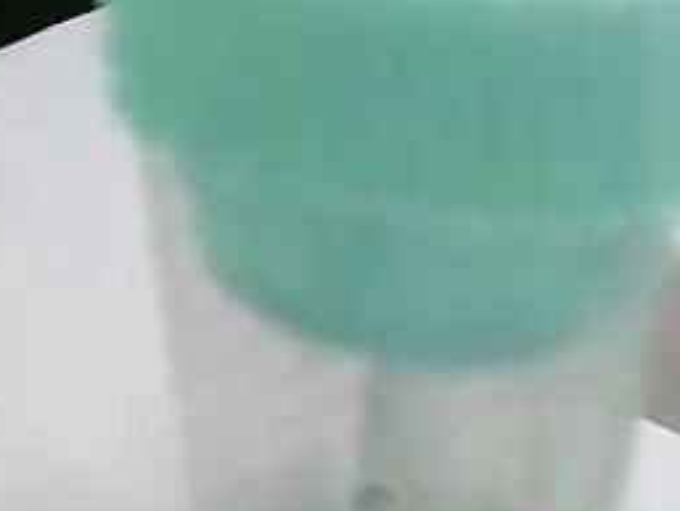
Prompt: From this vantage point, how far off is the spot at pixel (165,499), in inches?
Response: about 10.8 inches

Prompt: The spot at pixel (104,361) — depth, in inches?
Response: about 12.0 inches

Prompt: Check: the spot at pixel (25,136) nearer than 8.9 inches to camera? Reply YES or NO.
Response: NO

